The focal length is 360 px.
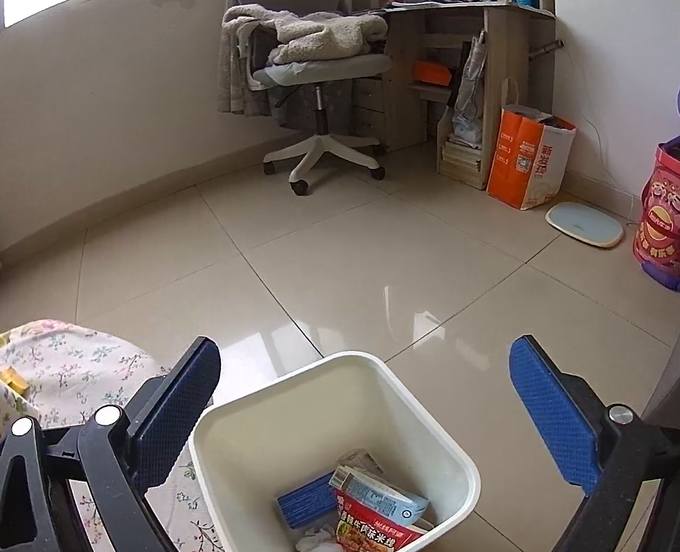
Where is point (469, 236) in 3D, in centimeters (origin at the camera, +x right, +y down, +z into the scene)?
(38.6, -11.4, 101.6)

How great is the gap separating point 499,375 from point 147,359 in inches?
23.88

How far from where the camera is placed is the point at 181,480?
27.5cm

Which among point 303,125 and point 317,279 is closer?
point 317,279

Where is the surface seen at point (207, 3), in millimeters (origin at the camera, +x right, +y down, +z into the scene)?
(-629, -1186, 1168)

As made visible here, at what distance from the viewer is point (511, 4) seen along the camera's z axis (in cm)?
77.4

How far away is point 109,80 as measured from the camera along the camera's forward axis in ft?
3.709

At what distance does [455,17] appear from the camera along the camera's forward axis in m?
1.253

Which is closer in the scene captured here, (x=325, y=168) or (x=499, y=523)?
(x=499, y=523)

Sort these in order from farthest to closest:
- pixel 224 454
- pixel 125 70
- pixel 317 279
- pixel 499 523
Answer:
pixel 125 70
pixel 317 279
pixel 499 523
pixel 224 454

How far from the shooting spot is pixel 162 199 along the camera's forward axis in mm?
1488

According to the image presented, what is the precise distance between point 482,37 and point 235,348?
3.843 ft

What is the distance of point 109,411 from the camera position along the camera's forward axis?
71mm

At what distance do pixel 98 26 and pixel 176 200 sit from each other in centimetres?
90.3

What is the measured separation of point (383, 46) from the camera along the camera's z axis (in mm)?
1325

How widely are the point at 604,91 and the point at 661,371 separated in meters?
0.943

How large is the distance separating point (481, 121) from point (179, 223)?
1.197 metres

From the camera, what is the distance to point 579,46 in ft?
2.774

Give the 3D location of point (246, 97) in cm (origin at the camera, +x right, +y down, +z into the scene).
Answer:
(-42.8, -77.1, 139.6)

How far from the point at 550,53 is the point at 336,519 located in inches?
59.93

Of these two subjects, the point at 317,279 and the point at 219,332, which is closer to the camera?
the point at 219,332

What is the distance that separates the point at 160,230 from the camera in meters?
1.256

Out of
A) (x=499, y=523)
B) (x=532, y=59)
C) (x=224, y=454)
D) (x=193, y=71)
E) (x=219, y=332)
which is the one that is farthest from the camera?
(x=193, y=71)
